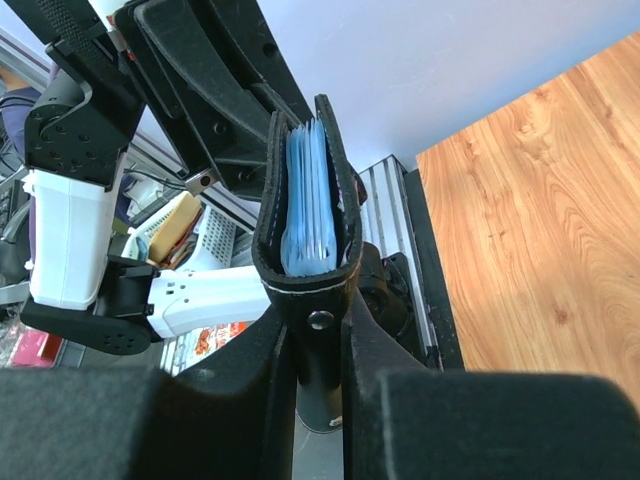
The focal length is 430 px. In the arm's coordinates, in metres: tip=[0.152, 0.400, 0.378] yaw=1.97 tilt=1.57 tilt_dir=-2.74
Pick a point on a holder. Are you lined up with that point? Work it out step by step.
Holder: pixel (272, 200)
Spot straight below the gripper: (565, 477)
Offset right in the picture ≈ 0.020 m, after correcting for the viewing angle (in raw pixels, the point is left of the landing spot)
Offset up in the picture ≈ -0.006 m, after correcting for the viewing angle (in raw pixels, the point is above the landing spot)
Picture right, in the arm's axes = (cos(yaw), sin(yaw)) = (cos(1.97), sin(1.97)) = (-0.389, 0.921)
Picture up, in the arm's axes = (-sin(yaw), cos(yaw)) = (-0.921, -0.389)
Move = offset right * picture right + offset up * picture up = 0.020 * (-0.389, 0.921) + (-0.006) * (-0.921, -0.389) = (-0.002, 0.021) m
Goal = tip + move = (0.152, 0.400) + (-0.002, 0.021) = (0.150, 0.421) m
Length of the move = sqrt((-0.002)^2 + 0.021^2) = 0.021 m
Lined up (within 0.02 m)? 0.021 >= 0.02, so no
